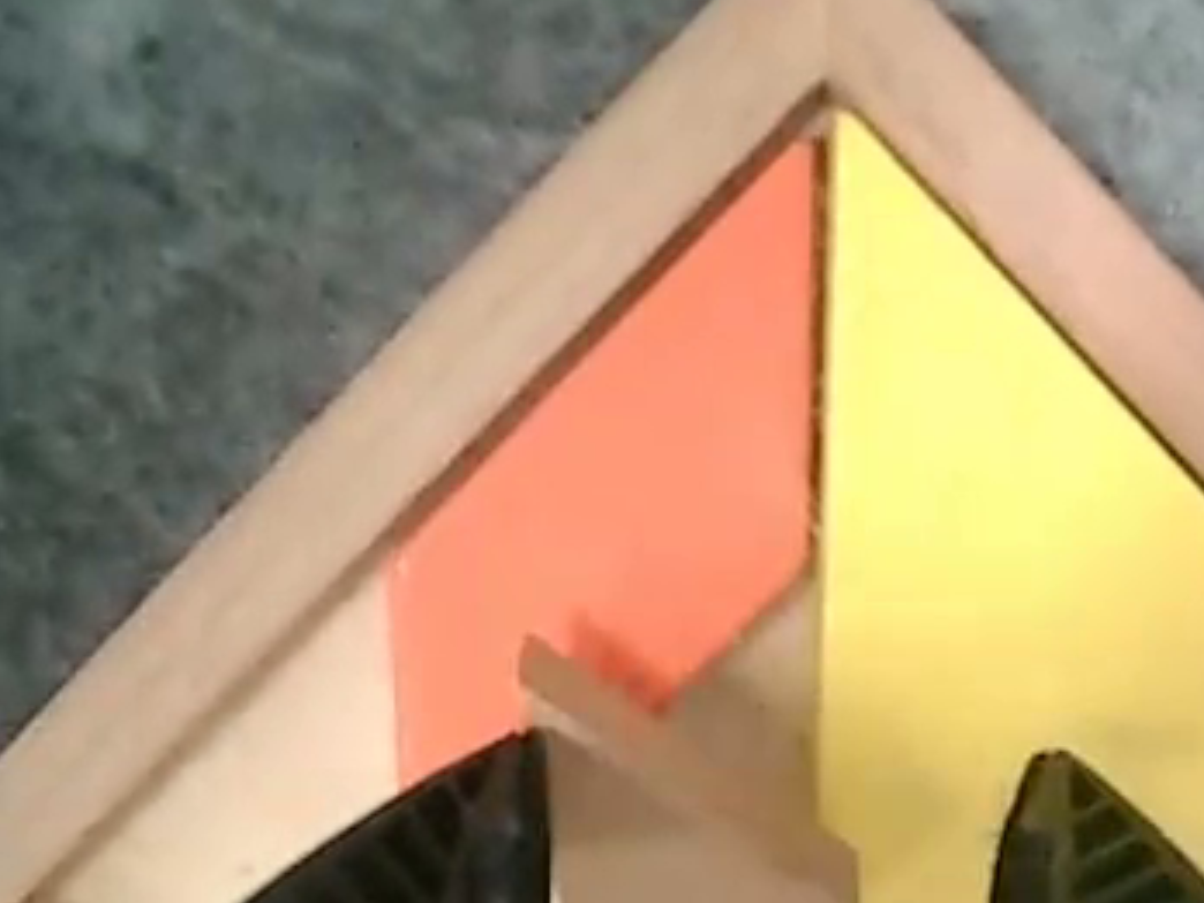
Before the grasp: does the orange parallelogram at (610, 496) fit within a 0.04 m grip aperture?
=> yep
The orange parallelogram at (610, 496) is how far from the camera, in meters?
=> about 0.133 m
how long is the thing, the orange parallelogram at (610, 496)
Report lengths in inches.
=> about 2.0 in
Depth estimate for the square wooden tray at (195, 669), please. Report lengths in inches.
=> about 5.3 in
